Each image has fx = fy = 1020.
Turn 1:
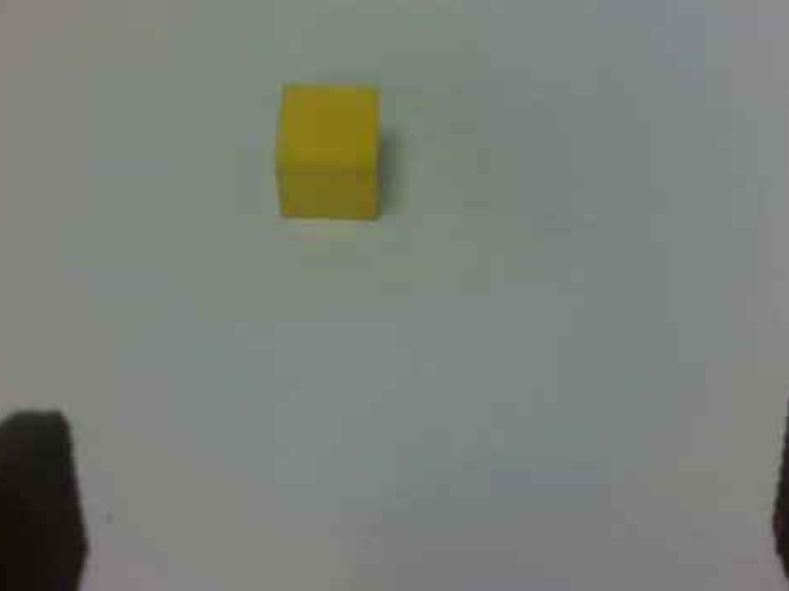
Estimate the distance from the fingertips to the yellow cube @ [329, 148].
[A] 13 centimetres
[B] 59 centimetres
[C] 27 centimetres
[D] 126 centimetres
[C] 27 centimetres
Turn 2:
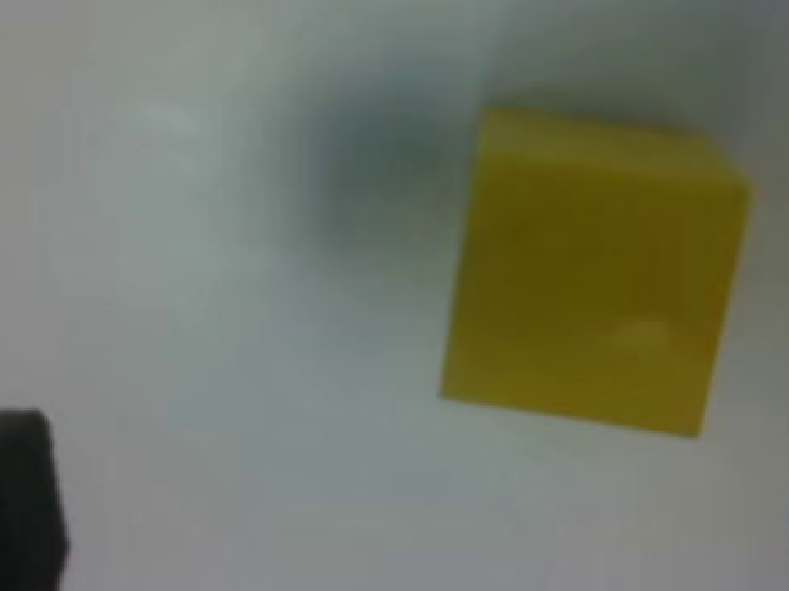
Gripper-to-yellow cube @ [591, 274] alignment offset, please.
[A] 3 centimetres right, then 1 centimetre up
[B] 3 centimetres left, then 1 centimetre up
[A] 3 centimetres right, then 1 centimetre up
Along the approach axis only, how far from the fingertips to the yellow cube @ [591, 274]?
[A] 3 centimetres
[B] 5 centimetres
[A] 3 centimetres
